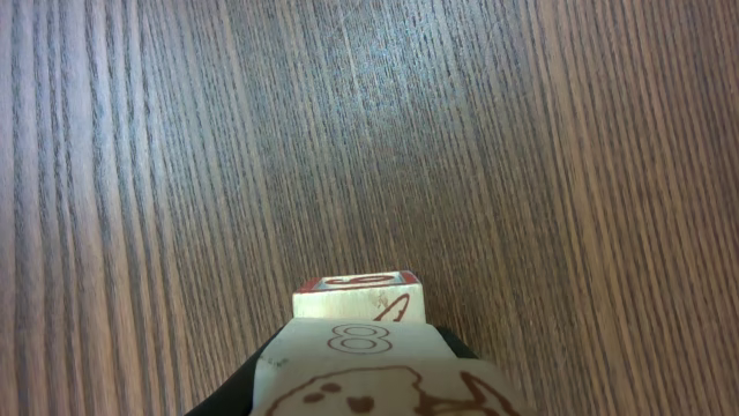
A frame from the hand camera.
Input: please estimate depth for the spot at pixel column 499, row 133
No need to be exact.
Output: About 12 cm from the camera.
Input: In this picture, how far from the camera is the spot at pixel column 469, row 333? No need to be exact.
Output: It's roughly 11 cm from the lens.
Input: Please report the distance between the lens and the spot at pixel column 361, row 257. No need to be exact.
Output: That's 11 cm.
Input: how far away is the spot at pixel column 301, row 238 from the spot at pixel column 422, row 132
No need to be exact.
Output: The distance is about 5 cm.
Input: Distance, the spot at pixel column 469, row 333 to the spot at pixel column 230, row 161? No need to be exact.
Output: Close to 9 cm.
